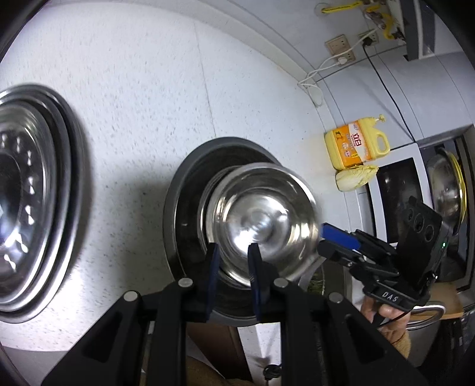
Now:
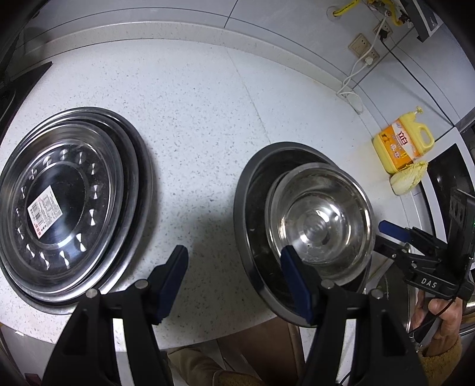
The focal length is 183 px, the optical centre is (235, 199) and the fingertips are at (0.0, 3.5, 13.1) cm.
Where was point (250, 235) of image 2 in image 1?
[181, 231]
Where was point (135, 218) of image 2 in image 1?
[68, 216]
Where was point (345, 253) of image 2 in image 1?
[287, 252]
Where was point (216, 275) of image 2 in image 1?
[149, 273]
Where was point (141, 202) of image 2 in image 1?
[73, 201]
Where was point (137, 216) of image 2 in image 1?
[70, 215]
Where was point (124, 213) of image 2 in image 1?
[58, 212]
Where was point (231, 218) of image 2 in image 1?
[164, 213]
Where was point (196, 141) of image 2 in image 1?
[135, 126]
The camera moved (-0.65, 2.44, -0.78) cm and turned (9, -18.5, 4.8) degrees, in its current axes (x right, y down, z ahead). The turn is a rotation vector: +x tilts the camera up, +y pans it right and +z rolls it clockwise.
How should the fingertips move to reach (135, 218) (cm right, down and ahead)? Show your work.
In image 1: (68, 216)
Lens distortion: too large to triangulate
Depth ≈ 13.0 cm
Right of the camera ≈ -8.0 cm
Down from the camera ≈ 1.5 cm
Offset = (right, down, depth) - fingertips = (-8.0, 1.5, 13.0) - (0.0, 3.5, 13.1) = (-8.0, -2.0, -0.1) cm
Would closing now pinch that exact spot? no
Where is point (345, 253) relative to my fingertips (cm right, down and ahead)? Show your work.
In image 1: (287, 252)
Lens distortion: too large to triangulate
Depth ≈ 17.1 cm
Right of the camera ≈ 12.2 cm
Down from the camera ≈ 6.0 cm
Offset = (right, down, depth) - fingertips = (12.2, 6.0, 17.1) - (0.0, 3.5, 13.1) = (12.2, 2.5, 4.0) cm
Would closing now pinch that exact spot? no
